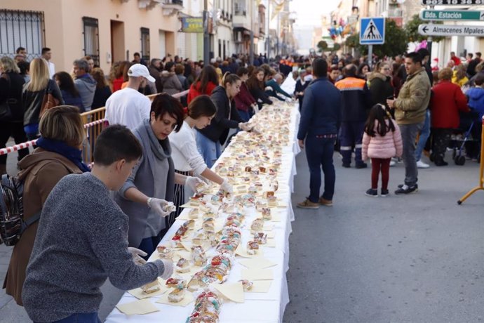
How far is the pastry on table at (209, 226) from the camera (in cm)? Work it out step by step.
Endpoints: (208, 217), (208, 232)
Physical size ≈ 10.4 cm
Size in pixels = 232 − 217 = 15 px
Focal length ≈ 580 px
Distance from the camera = focal length × physical size / size in pixels = 580 × 10.4 / 15 = 402.1 cm
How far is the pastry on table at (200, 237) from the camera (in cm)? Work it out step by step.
Endpoints: (201, 228), (201, 245)
Physical size ≈ 11.3 cm
Size in pixels = 245 − 228 = 17 px
Distance from the camera = focal length × physical size / size in pixels = 580 × 11.3 / 17 = 385.5 cm
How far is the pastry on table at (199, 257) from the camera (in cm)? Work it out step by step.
Endpoints: (199, 245), (199, 266)
Physical size ≈ 12.9 cm
Size in pixels = 266 − 245 = 21 px
Distance from the camera = focal length × physical size / size in pixels = 580 × 12.9 / 21 = 356.3 cm
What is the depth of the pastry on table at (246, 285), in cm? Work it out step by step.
Endpoints: (241, 283), (253, 283)
Physical size ≈ 6.5 cm
Size in pixels = 253 − 241 = 12 px
Distance from the camera = focal length × physical size / size in pixels = 580 × 6.5 / 12 = 314.2 cm
